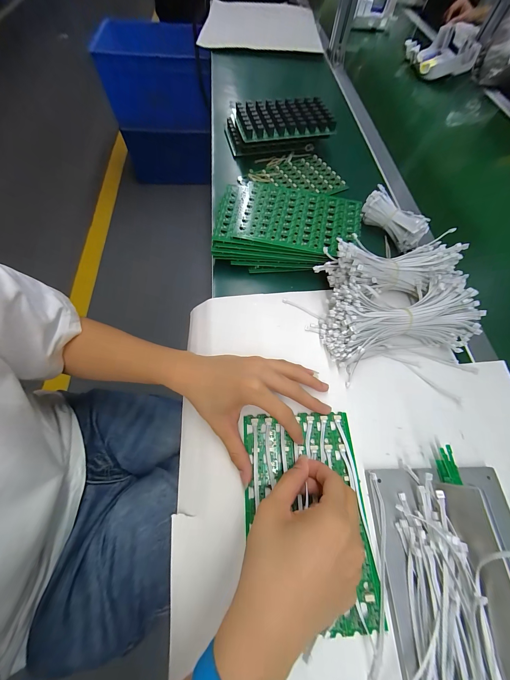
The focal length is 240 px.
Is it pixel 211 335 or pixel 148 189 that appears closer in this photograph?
pixel 211 335

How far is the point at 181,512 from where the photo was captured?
25.8 centimetres

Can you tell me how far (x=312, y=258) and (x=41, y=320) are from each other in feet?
1.159

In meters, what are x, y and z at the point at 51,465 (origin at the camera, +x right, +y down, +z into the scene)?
(-0.234, 0.145, 0.278)

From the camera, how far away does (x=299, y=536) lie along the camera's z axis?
17.2cm

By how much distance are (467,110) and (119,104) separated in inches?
59.87

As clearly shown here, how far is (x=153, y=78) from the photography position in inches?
41.59

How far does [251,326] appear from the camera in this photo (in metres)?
0.404

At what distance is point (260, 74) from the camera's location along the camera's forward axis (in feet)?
2.465

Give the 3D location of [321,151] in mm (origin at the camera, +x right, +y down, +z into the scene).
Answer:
(145, -412, 526)

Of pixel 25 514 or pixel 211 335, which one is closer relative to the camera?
pixel 25 514

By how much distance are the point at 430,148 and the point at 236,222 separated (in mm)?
1059

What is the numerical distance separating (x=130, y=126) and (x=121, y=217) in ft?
1.771

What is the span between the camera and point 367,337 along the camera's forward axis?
296 mm

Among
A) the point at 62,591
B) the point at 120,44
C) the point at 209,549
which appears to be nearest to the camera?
the point at 209,549

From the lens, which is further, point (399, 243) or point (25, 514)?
point (399, 243)

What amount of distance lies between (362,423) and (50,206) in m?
2.581

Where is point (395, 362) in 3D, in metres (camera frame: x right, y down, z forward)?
(0.185, 0.030, 0.317)

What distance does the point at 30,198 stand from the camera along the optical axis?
181.5 cm

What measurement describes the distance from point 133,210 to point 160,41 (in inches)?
34.40

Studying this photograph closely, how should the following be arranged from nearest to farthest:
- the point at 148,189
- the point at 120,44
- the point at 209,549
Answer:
the point at 209,549 < the point at 120,44 < the point at 148,189

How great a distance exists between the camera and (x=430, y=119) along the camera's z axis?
2.641 feet

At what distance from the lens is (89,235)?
6.369ft
